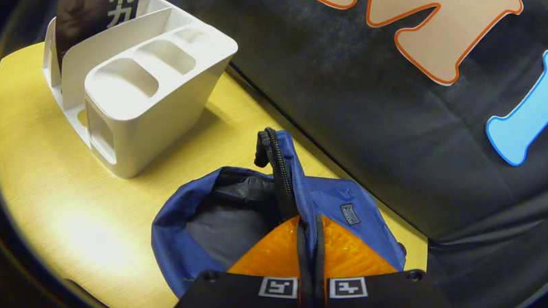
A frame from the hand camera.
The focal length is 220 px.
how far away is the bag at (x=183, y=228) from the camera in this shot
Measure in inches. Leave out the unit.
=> 10.5
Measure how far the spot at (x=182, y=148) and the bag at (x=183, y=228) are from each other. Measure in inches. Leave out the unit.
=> 6.6
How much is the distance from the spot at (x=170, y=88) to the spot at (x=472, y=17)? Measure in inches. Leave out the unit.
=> 18.9
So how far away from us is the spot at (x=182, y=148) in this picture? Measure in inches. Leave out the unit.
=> 14.6
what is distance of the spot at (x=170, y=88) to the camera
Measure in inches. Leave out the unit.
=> 8.8
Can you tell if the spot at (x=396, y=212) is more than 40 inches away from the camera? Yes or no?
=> No
